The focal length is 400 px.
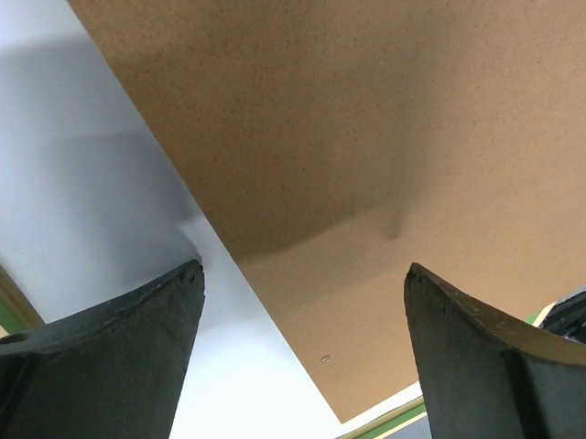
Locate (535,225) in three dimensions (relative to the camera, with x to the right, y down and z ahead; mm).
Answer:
(133, 3, 207)

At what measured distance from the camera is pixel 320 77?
10.5cm

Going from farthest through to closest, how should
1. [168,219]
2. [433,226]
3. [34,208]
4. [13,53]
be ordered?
[433,226], [168,219], [34,208], [13,53]

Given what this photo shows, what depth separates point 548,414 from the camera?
0.054m

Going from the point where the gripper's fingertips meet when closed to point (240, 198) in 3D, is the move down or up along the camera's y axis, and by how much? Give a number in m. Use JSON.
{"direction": "up", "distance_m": 0.025}

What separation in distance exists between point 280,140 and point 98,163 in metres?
0.049

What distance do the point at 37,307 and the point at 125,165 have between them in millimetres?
56

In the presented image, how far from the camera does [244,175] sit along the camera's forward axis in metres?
0.117

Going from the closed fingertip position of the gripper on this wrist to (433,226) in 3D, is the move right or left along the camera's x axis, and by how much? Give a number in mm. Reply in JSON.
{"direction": "right", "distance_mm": 58}

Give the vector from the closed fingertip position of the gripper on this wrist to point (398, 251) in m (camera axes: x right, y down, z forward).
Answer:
(0.043, -0.005, 0.022)

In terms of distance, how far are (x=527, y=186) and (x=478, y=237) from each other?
0.033 meters

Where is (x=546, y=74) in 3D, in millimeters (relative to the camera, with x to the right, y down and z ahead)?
(91, -52, 136)

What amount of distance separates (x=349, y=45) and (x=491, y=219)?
0.125 meters

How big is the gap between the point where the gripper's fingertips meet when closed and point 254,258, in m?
0.020

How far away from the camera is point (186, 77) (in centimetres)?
9.3

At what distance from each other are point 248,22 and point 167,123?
0.031 m

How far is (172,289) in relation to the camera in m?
0.119

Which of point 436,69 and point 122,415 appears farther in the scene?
point 436,69

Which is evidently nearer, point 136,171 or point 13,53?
point 13,53

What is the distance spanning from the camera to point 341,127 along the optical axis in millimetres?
118

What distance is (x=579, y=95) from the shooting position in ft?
0.494

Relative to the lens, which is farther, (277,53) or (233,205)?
(233,205)

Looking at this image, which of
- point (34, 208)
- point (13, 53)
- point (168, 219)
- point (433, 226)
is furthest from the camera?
point (433, 226)

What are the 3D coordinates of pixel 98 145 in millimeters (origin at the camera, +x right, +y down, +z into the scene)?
(-50, -19, 106)

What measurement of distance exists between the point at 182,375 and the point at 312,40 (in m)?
0.107

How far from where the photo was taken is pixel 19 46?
86 millimetres

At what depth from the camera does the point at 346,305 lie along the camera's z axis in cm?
18.5
